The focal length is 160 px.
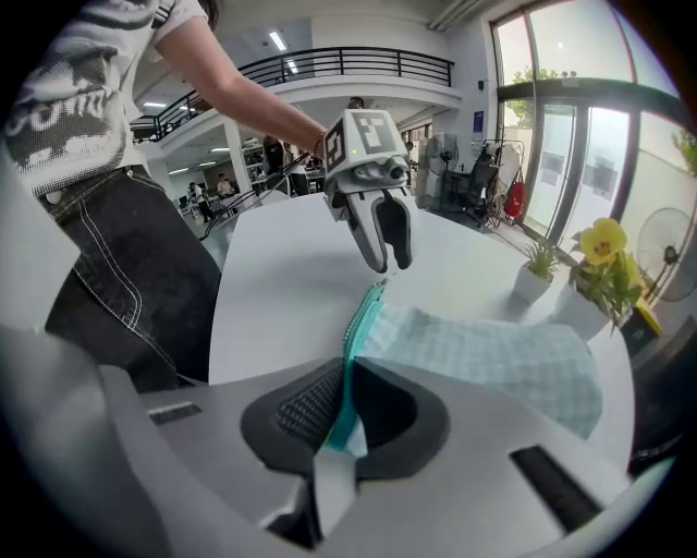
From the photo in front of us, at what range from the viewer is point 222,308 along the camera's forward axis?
206 millimetres

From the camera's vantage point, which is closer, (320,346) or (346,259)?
(320,346)

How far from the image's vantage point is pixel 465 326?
0.523ft

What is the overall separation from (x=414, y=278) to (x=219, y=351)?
277mm

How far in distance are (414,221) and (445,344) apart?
0.519 ft

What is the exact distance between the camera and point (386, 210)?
219mm

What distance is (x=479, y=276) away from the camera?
0.754 ft

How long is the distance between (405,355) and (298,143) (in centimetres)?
34.2

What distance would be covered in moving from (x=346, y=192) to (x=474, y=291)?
0.729 feet

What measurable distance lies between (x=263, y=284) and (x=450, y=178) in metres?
3.652

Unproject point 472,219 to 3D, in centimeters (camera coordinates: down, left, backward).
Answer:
(-101.4, -224.6, -248.0)

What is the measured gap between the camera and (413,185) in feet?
14.934

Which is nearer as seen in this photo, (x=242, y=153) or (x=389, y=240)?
(x=389, y=240)

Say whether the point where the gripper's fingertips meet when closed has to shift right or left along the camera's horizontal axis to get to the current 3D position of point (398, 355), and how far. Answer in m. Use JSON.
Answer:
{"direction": "right", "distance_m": 0.057}

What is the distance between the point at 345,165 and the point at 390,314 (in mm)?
173

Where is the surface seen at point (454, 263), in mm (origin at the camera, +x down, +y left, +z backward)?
(-22, -191, -264)

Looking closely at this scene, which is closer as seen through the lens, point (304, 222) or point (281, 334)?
point (281, 334)

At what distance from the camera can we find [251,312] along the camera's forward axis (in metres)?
0.200

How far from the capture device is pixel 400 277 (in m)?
0.243

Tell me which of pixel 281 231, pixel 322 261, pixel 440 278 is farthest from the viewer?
pixel 281 231

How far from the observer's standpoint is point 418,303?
19.8 centimetres

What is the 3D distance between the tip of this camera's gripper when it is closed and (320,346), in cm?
6.0

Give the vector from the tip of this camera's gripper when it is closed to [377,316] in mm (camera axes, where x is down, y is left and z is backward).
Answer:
(-5, -41, -79)

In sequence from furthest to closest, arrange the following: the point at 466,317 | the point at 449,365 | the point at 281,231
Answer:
the point at 281,231 → the point at 466,317 → the point at 449,365

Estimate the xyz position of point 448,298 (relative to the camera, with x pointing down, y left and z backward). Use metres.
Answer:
(0.031, -0.135, -0.201)

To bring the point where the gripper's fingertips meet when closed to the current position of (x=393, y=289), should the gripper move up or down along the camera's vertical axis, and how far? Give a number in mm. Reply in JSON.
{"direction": "up", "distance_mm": 34}

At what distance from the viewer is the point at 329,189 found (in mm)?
200
